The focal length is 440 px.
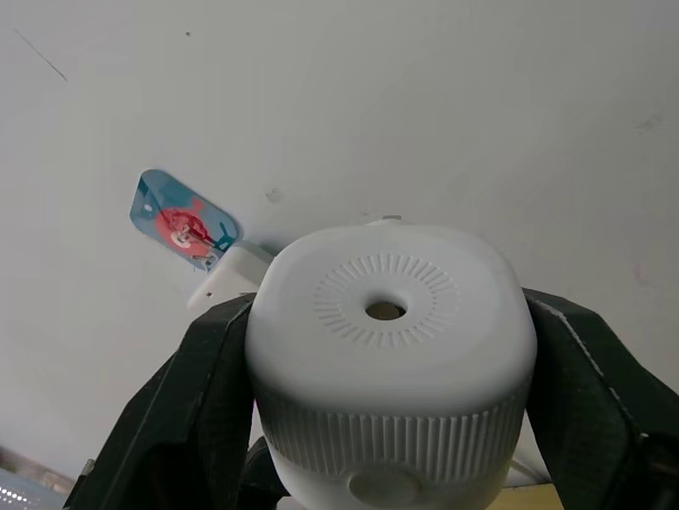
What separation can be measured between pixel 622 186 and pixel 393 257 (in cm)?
18.3

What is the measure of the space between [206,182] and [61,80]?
0.388ft

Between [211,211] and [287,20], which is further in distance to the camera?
[211,211]

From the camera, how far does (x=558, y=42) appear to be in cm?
18.8

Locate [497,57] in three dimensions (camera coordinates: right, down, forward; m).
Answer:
(0.074, -0.092, 0.201)

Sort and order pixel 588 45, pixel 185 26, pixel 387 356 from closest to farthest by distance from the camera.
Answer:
pixel 387 356 < pixel 588 45 < pixel 185 26

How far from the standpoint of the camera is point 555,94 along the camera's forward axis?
0.20 m

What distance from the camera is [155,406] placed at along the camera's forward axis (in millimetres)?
62

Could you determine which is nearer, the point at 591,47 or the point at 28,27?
the point at 591,47

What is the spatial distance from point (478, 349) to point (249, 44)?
0.23 meters

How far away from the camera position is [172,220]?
362 millimetres

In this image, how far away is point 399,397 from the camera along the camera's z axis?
0.07 metres

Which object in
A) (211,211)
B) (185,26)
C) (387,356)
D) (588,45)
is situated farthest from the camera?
(211,211)

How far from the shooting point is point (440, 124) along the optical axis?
0.770ft

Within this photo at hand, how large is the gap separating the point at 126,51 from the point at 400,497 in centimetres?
29.4

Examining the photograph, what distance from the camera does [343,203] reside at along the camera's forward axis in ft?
0.97

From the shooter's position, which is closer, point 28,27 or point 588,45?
point 588,45

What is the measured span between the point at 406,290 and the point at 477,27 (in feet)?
0.53

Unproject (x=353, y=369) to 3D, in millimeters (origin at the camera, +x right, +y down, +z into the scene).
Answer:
(2, 19, 72)

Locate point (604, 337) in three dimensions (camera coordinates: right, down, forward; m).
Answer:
(0.042, 0.013, 0.068)

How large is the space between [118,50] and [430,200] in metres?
0.21

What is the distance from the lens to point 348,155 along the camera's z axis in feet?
0.89

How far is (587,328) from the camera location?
70 mm
